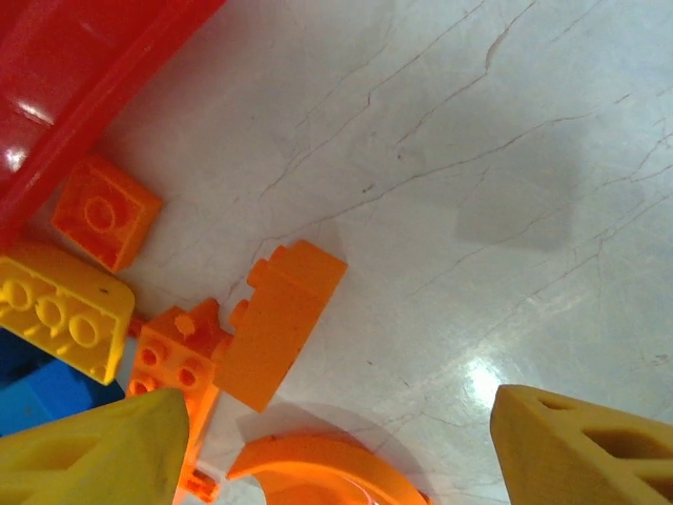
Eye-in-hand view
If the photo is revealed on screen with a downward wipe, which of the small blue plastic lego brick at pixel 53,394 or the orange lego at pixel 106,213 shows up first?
the orange lego
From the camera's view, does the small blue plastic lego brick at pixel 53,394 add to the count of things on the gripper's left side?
yes
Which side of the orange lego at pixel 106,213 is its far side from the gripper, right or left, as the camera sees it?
left
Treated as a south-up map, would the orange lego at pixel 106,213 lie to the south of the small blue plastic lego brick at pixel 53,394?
yes
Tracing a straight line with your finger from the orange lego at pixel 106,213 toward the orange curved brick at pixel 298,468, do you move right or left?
right
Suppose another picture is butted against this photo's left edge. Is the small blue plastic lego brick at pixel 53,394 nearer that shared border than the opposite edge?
yes
